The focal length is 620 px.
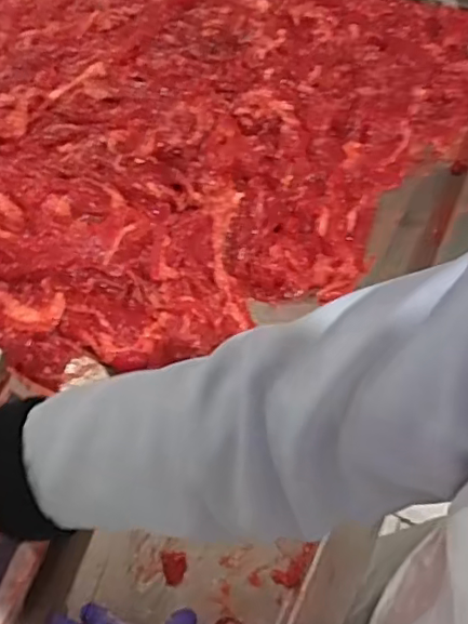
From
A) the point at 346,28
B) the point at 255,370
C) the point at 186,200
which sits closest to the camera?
the point at 255,370

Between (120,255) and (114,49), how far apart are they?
36.3 centimetres

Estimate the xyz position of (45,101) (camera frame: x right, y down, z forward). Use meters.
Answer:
(-0.262, -0.294, 0.814)

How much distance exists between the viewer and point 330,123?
2.855 ft

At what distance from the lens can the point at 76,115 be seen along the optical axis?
81.3cm

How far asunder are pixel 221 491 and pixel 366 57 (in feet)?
2.539

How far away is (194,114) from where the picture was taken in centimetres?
78.5

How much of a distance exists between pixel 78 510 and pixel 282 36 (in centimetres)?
77.5

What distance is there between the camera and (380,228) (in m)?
0.788

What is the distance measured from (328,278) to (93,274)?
10.68 inches

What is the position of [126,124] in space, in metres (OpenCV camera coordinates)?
(-0.142, -0.248, 0.790)

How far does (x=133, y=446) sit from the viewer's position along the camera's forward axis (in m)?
0.345

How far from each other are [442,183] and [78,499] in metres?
0.662

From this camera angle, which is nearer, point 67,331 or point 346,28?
point 67,331

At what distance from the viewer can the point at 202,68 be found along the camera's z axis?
845 mm

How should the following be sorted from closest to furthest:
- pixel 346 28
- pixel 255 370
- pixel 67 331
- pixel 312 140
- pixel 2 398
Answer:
pixel 255 370 → pixel 2 398 → pixel 67 331 → pixel 312 140 → pixel 346 28

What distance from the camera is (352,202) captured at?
799mm

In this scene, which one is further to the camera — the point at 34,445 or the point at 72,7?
the point at 72,7

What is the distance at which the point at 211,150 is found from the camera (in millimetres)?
784

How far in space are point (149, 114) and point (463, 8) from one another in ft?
1.860

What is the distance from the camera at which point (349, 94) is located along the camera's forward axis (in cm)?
88.6

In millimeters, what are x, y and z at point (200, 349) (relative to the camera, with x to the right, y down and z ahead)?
(-38, 38, 680)

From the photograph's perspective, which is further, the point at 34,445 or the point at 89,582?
the point at 89,582
